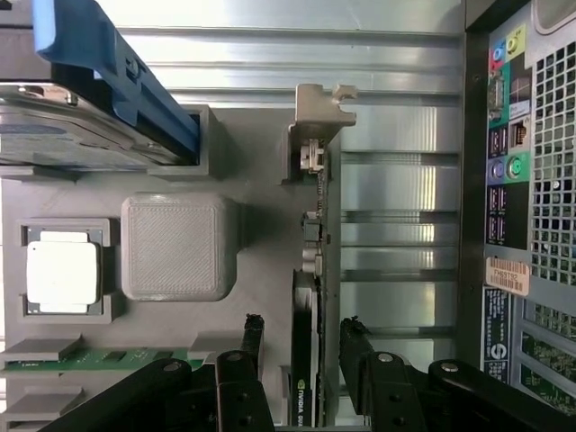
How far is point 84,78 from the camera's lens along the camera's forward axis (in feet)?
0.278

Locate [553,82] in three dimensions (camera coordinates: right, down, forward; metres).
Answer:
(0.130, -0.067, 0.171)

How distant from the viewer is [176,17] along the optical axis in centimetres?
23.4

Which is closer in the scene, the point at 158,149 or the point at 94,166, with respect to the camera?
the point at 158,149

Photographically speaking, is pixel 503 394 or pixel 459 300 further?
pixel 459 300

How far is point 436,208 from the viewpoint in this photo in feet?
0.786

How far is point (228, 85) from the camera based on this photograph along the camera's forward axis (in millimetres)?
236

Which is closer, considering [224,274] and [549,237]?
[224,274]

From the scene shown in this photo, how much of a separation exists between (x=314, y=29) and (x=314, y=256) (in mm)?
163

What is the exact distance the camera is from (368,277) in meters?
0.241

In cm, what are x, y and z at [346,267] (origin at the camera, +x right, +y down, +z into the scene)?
(4.0, 3.2, 24.0)

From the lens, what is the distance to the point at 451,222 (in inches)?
9.46

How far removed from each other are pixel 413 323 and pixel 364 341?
0.429 feet

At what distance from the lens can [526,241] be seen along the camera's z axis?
18.8 cm

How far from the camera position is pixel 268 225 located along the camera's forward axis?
233 mm

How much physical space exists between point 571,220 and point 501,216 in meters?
0.049

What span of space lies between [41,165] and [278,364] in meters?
0.187

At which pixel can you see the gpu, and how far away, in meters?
[306, 377], 0.159 meters
